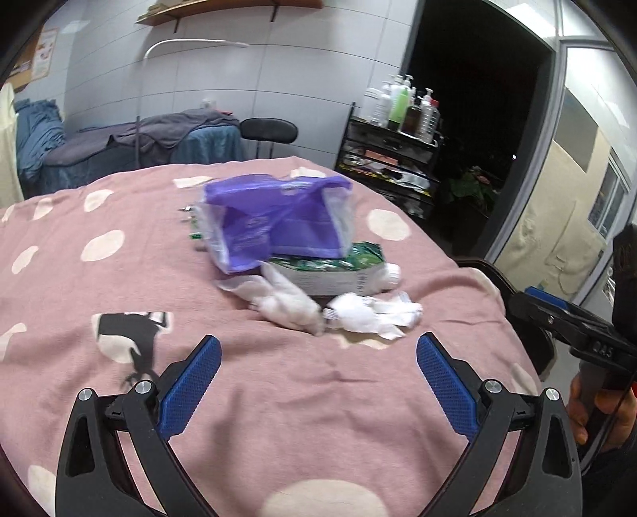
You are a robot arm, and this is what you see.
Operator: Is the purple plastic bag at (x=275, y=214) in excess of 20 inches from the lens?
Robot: No
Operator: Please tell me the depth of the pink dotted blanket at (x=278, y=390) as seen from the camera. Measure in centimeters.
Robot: About 13.3 centimeters from the camera.
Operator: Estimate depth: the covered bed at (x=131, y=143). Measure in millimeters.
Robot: It's roughly 594 millimeters from the lens.
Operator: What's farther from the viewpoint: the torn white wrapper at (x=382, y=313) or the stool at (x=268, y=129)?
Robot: Looks like the stool.
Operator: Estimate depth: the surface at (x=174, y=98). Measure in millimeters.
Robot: It's roughly 1078 millimeters from the lens.
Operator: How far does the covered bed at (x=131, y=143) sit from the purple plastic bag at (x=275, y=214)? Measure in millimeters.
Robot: Approximately 837 millimeters.
